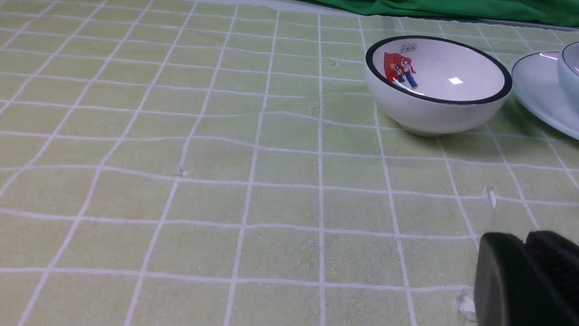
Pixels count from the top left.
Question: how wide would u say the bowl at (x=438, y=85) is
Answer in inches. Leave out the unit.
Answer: 4.2

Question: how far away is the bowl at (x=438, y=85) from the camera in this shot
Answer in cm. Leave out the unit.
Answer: 41.8

